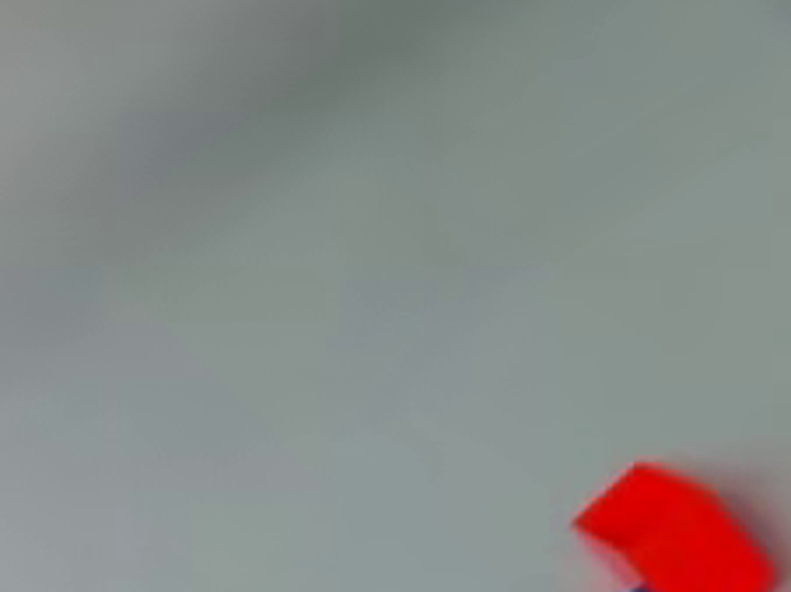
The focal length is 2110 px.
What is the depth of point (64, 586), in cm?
38.5
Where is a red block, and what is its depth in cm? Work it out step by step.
Location: (670, 530)
Opposite edges: (646, 591), (727, 508)
Size in the image = √((727 − 646)² + (591 − 508)²) = 116 px
Real size ≈ 1.8 cm
Distance from the camera = focal length × real size ÷ size in the image = 2110 × 1.8 ÷ 116 = 32.7 cm
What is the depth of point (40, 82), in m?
0.47
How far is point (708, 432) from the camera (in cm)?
34.8
